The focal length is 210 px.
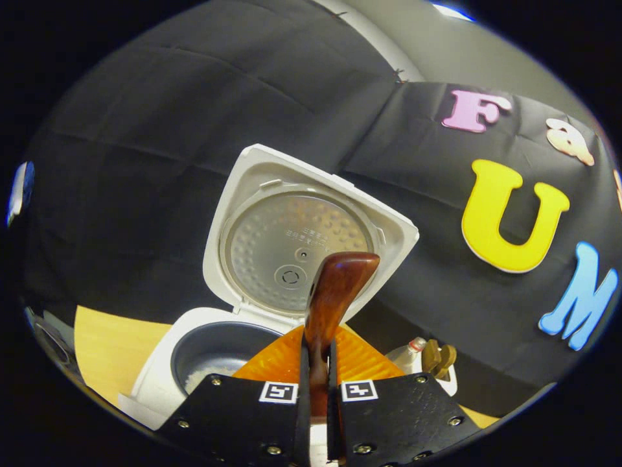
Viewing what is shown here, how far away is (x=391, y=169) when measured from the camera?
69.0cm

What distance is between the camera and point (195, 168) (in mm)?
610

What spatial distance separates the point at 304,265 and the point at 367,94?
0.96 m

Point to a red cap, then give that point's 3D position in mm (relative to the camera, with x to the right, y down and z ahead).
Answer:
[414,344], at (188, 229, 291)

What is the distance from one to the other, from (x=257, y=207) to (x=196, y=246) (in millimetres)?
669

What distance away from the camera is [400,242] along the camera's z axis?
0.24m

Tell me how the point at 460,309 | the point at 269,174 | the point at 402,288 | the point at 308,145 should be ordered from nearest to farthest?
the point at 269,174 < the point at 460,309 < the point at 402,288 < the point at 308,145

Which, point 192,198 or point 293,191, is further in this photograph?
point 192,198

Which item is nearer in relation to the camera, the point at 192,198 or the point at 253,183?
the point at 253,183

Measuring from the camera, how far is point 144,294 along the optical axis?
663mm

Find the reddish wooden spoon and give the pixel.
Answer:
(338, 285)

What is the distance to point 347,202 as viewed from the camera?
0.22m

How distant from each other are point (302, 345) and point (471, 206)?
1.978 ft

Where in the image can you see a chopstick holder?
[451, 383]

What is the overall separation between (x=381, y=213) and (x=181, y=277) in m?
0.86

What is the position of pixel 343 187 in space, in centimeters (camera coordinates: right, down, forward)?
(3.3, -5.2, 20.4)

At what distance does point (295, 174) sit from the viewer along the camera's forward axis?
0.20m

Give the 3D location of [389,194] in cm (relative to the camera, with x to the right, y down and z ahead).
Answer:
(26.8, -15.4, 67.1)

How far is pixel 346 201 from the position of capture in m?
0.21

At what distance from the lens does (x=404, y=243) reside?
239 mm
